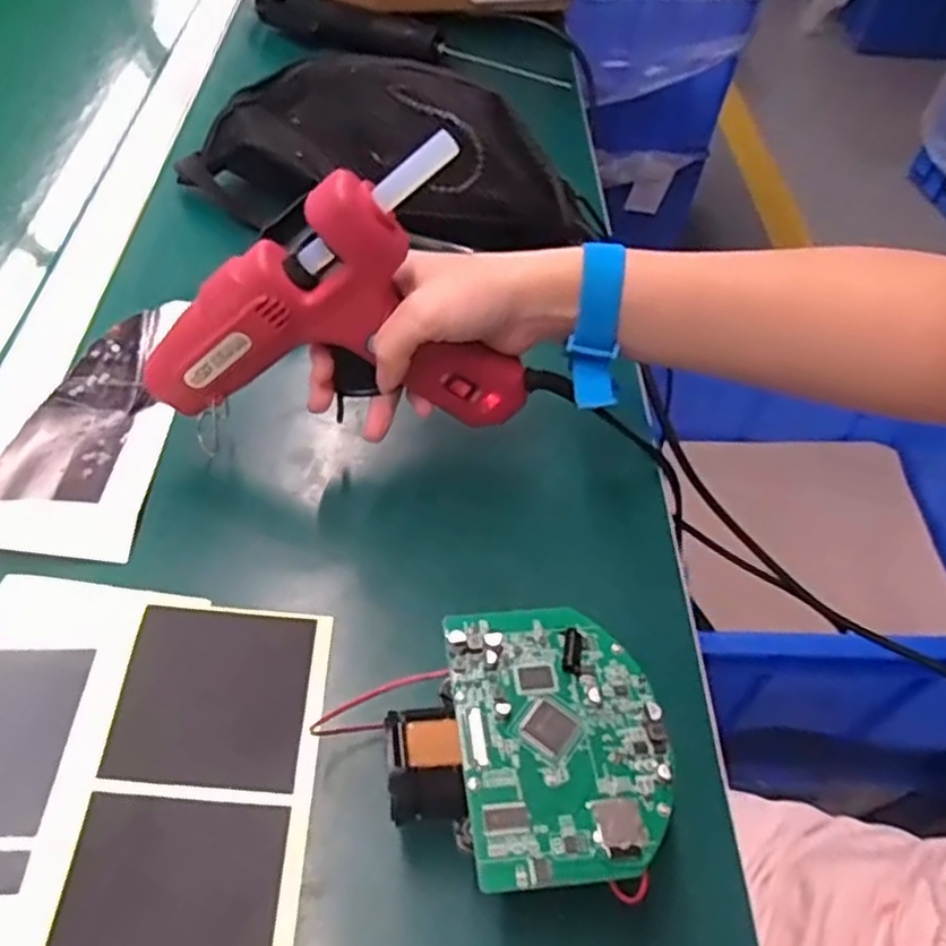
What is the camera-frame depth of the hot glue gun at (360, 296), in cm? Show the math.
Opposite edges: (143, 383), (569, 385)
Actual span across the view ≈ 20.9 cm
Apparent span = √((569 − 143)² + (385 − 383)²) = 426 px
Focal length ≈ 760 px
Distance = focal length × actual span ÷ apparent span = 760 × 20.9 ÷ 426 = 37.3 cm
